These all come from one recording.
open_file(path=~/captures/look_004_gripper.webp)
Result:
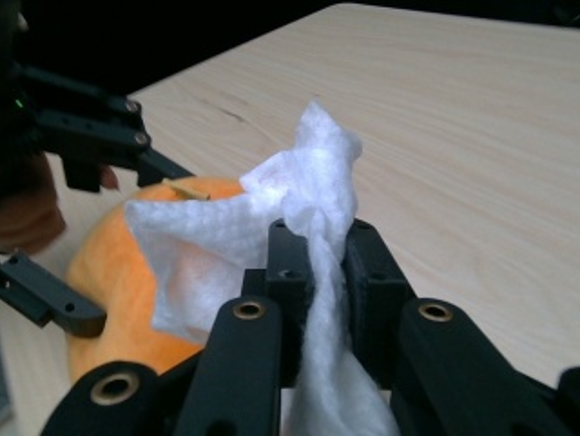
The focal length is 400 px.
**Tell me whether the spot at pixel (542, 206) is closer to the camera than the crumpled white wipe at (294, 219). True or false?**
False.

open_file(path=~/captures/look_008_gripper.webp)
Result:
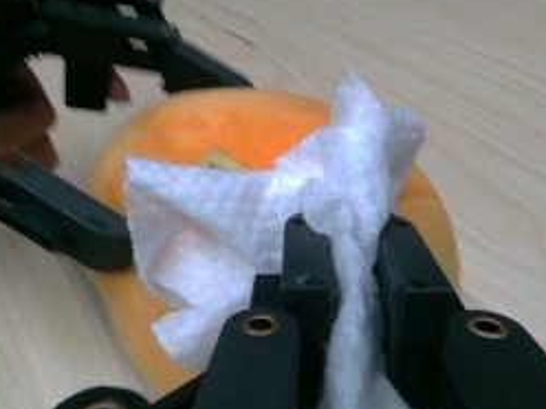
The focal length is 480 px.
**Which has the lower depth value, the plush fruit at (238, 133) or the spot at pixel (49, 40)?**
plush fruit at (238, 133)

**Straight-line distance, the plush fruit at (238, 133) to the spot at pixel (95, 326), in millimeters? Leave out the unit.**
138

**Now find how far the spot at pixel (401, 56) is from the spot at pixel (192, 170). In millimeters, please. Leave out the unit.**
292

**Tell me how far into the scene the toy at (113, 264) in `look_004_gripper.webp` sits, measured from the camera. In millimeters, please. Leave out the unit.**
135

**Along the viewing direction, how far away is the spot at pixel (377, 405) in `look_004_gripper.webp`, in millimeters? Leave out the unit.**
71

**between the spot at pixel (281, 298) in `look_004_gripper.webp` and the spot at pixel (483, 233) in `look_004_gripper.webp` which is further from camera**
spot at pixel (483, 233) in `look_004_gripper.webp`

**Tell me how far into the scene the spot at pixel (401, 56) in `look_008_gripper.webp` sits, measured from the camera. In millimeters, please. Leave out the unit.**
361

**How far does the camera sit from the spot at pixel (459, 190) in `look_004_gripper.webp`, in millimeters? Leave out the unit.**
279

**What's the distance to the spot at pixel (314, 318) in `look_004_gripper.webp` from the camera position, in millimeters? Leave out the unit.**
79

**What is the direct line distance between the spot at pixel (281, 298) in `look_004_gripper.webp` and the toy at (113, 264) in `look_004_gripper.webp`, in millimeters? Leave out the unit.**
84

